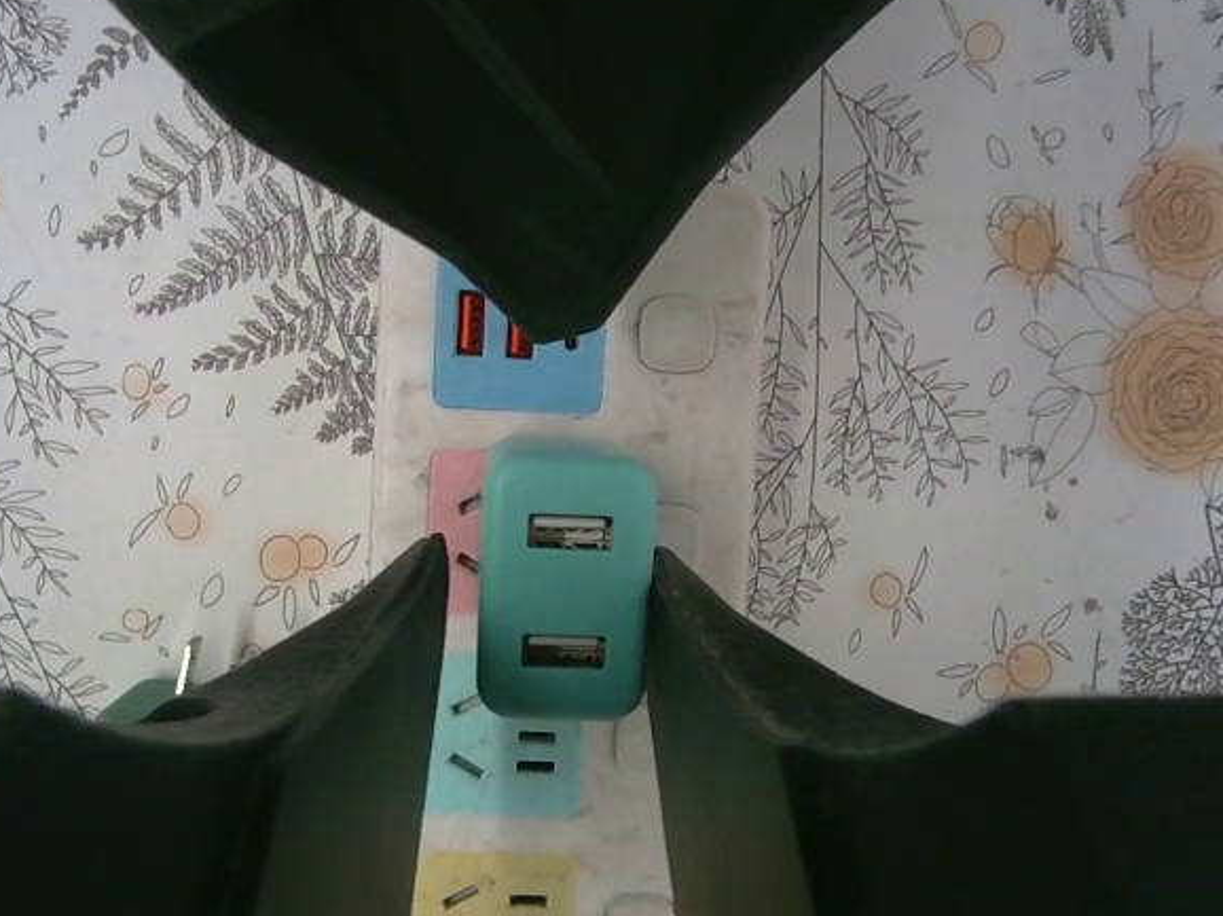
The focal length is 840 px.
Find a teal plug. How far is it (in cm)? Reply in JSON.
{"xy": [568, 506], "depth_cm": 12.3}
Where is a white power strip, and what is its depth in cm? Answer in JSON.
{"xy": [688, 316], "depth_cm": 16.7}
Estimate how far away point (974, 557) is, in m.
0.204
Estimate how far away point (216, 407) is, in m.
0.194
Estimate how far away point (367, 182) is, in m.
0.091
